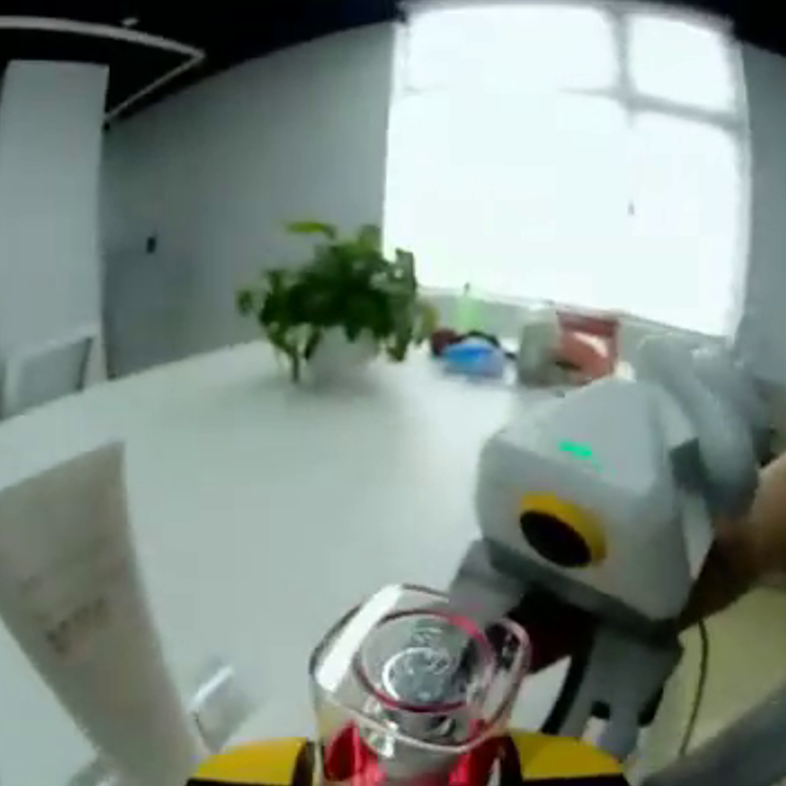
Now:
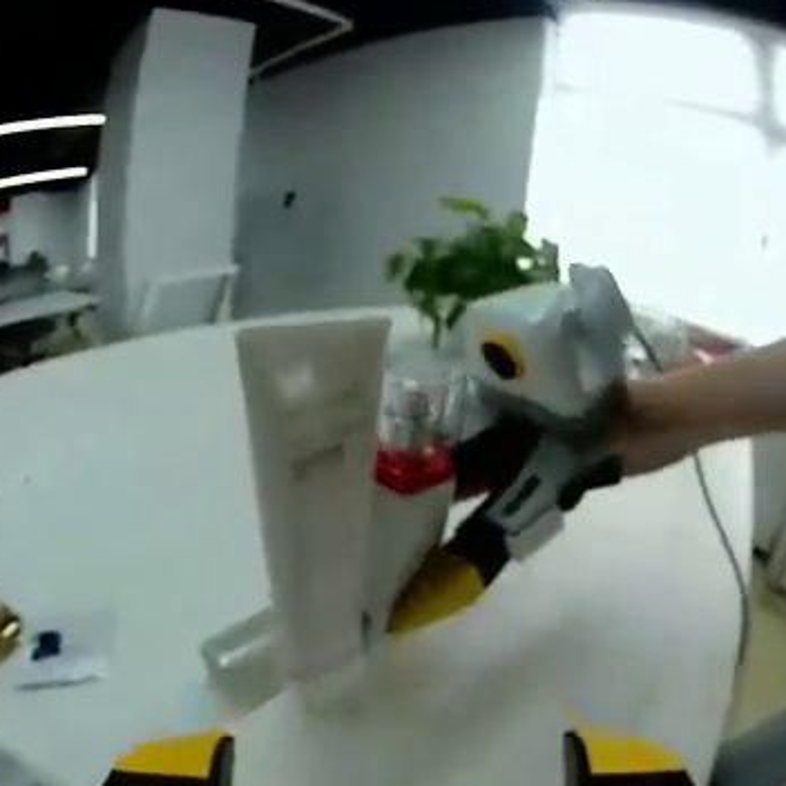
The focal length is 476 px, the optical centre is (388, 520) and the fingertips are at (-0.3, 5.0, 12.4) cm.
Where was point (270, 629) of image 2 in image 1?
[113, 769]
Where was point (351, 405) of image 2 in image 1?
[102, 551]
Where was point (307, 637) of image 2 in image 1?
[145, 777]
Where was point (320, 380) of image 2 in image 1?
[59, 537]
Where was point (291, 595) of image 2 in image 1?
[110, 746]
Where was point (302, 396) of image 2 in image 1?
[41, 559]
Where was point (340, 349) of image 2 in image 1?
[70, 496]
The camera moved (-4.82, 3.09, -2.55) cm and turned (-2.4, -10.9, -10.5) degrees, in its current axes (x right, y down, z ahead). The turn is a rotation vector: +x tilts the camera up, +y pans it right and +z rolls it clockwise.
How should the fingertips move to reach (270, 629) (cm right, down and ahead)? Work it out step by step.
Same point in image 1: (113, 769)
Lens distortion: too large to triangulate
Estimated depth: about 24.2 cm
Right of the camera: about -6.3 cm
Down from the camera: about 5.7 cm
Offset = (right, down, depth) - fingertips = (-6.3, 5.7, 24.2) - (-0.3, 5.0, 12.4) = (-6.0, 0.7, 11.8) cm
Between the fingers? no
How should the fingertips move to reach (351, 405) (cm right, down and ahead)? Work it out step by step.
Same point in image 1: (102, 551)
Lens distortion: too large to triangulate
Estimated depth: about 16.4 cm
Right of the camera = (x - centre x) * depth / focal length = (351 - 388) * 16.4 / 476 = -1.3 cm
Down from the camera = (y - centre y) * depth / focal length = (405 - 520) * 16.4 / 476 = -4.0 cm
Offset = (right, down, depth) - fingertips = (-1.3, -4.0, 16.4) - (-0.3, 5.0, 12.4) = (-1.0, -9.0, 4.0) cm
Between the fingers? no
